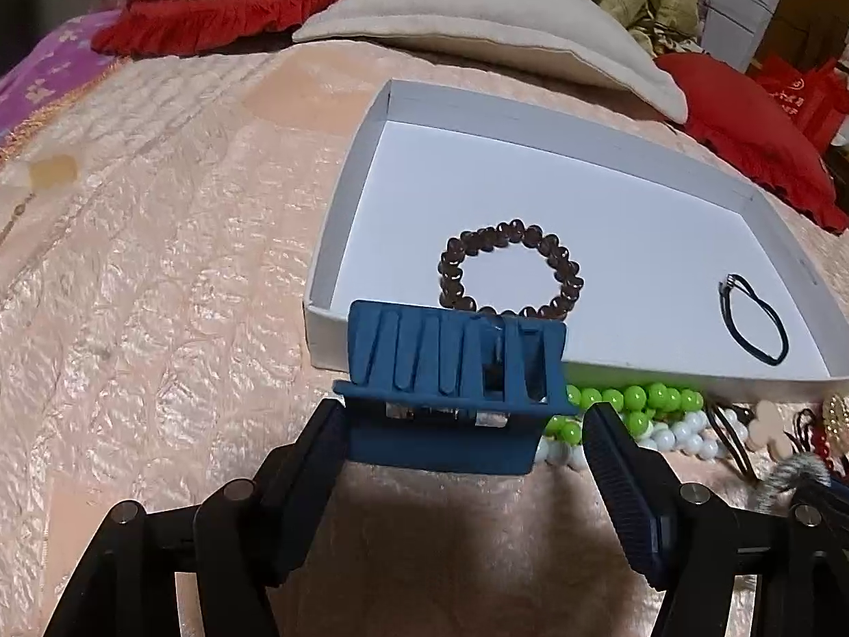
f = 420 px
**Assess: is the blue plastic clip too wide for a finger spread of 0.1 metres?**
No.

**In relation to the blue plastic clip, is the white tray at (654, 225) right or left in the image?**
Right.

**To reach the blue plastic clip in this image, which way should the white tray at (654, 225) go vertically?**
Down.

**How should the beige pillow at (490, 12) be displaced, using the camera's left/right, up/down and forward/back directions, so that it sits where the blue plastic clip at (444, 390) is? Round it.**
Left: 0.03 metres, down: 0.32 metres, back: 0.25 metres.

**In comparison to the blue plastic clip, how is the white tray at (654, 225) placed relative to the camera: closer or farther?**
Farther.

